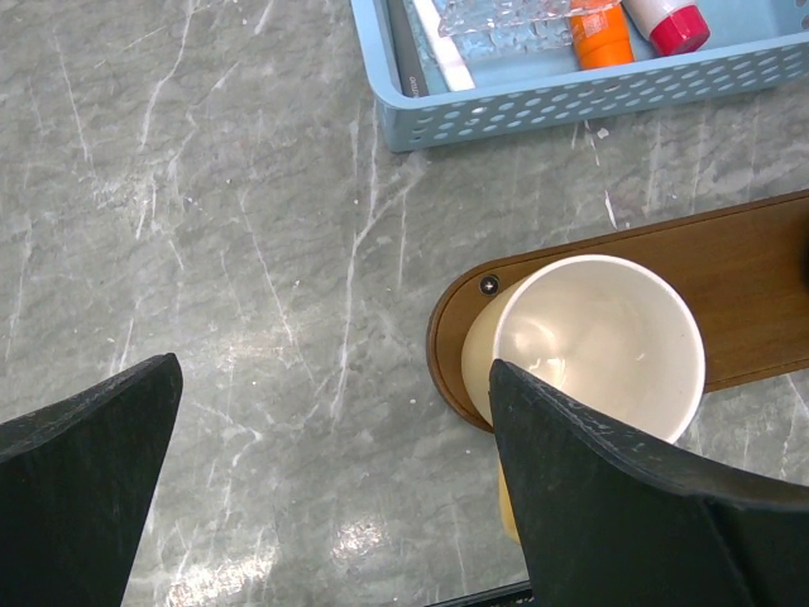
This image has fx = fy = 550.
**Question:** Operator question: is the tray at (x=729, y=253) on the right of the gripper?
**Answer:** Yep

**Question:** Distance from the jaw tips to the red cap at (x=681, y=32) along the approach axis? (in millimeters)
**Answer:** 250 mm

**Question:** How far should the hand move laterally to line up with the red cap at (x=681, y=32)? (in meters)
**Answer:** Right: 0.197 m

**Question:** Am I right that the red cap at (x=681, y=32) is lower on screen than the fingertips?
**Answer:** Nope

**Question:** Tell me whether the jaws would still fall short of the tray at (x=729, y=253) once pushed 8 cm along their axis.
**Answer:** Yep

